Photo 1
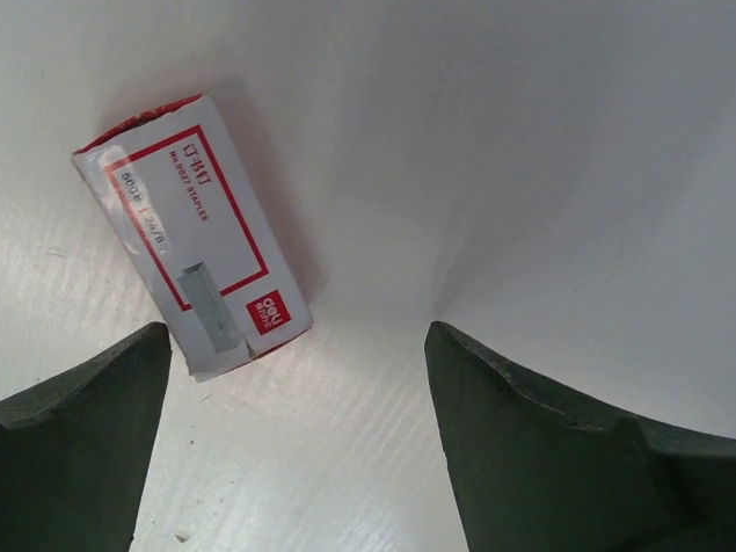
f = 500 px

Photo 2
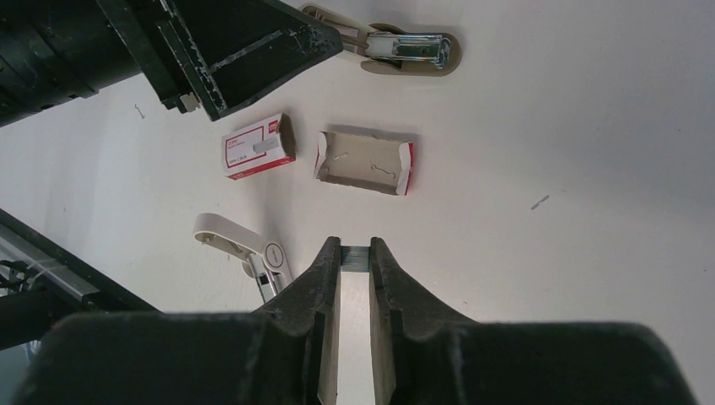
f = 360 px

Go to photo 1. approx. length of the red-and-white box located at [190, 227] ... 70mm
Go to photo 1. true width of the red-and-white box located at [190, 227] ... 37mm
